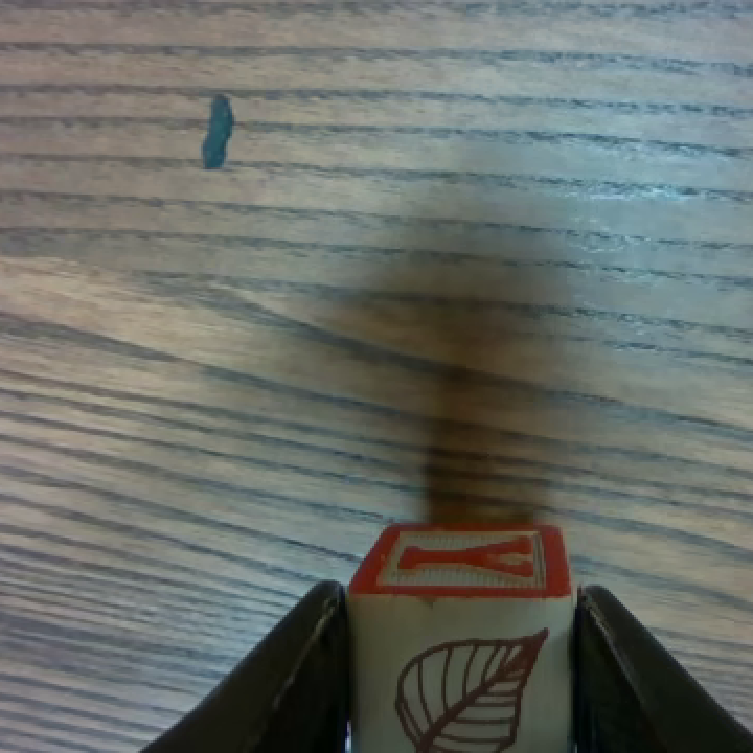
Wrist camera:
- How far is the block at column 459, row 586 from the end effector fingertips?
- 0.009 metres
